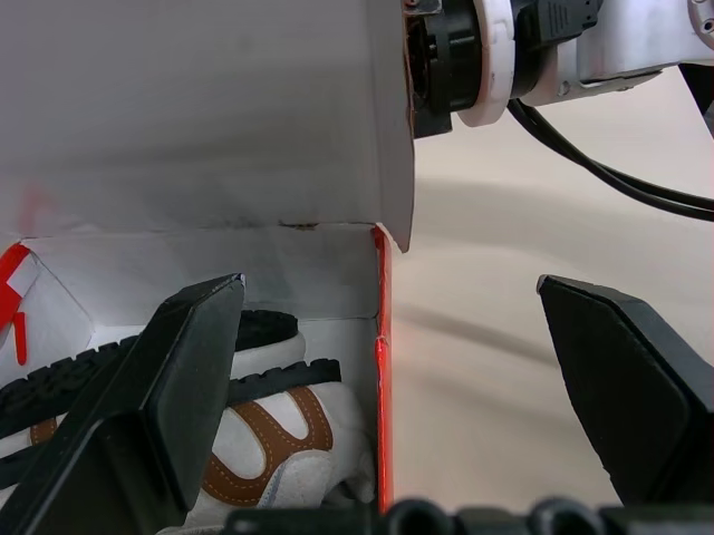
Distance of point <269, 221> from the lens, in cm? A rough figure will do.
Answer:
Around 20 cm.
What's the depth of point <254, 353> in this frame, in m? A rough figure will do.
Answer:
The camera is 0.20 m from point <254, 353>.
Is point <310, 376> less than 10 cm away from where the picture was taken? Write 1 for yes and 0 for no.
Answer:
0
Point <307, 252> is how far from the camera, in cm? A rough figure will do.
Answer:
Roughly 21 cm from the viewpoint.
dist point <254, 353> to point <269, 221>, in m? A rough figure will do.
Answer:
They're about 0.06 m apart.
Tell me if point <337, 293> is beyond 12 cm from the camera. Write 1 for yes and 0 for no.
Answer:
1
